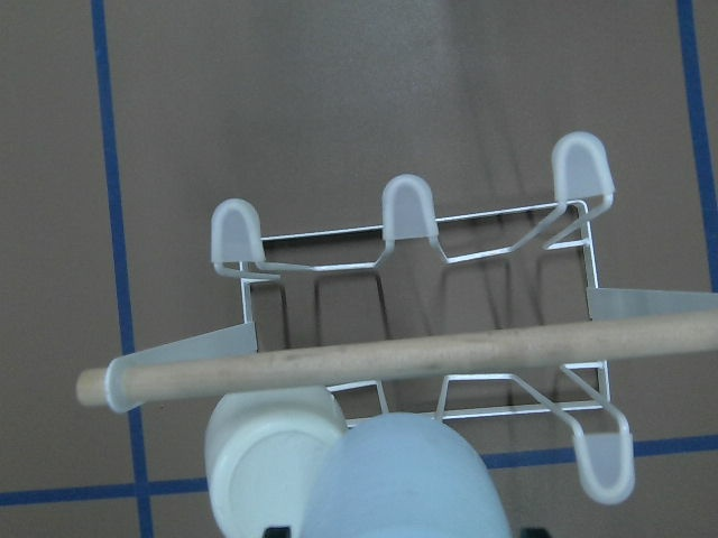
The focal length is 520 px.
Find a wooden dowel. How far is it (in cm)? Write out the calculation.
Pixel: (507, 350)
Opposite edges: (419, 338), (423, 376)
Apparent size = √((423 - 419)² + (376 - 338)²) = 38 px
Real size ≈ 1.3 cm
Depth = focal length × real size / apparent size = 520 × 1.3 / 38 = 17.8 cm
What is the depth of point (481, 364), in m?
0.174
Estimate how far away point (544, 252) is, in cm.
34.0
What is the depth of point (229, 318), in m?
0.361
